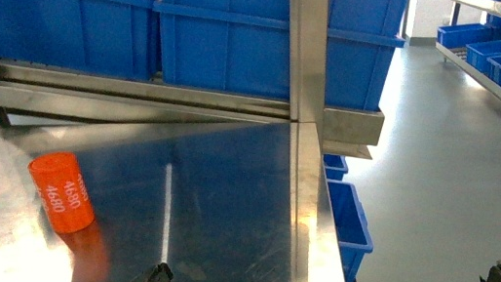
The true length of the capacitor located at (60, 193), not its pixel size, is 0.094 meters.
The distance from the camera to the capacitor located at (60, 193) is 0.429 meters.
